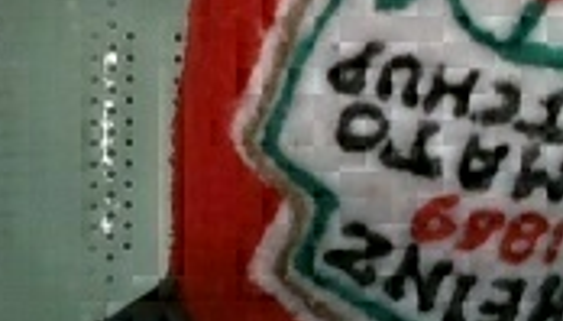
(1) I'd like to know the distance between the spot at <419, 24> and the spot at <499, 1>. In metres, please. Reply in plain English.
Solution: Taking depth into account, the spot at <419, 24> and the spot at <499, 1> are 0.009 metres apart.
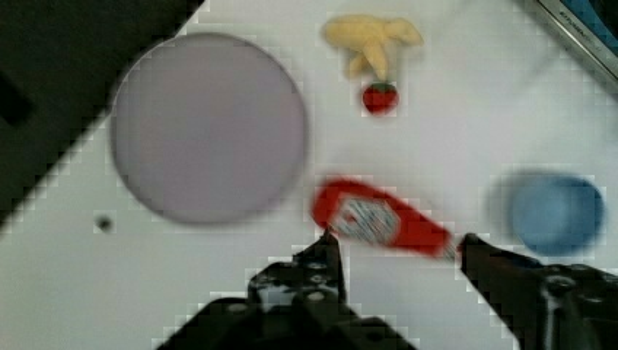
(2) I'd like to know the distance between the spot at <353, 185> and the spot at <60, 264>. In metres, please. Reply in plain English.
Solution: Taking depth into account, the spot at <353, 185> and the spot at <60, 264> are 0.367 metres apart.
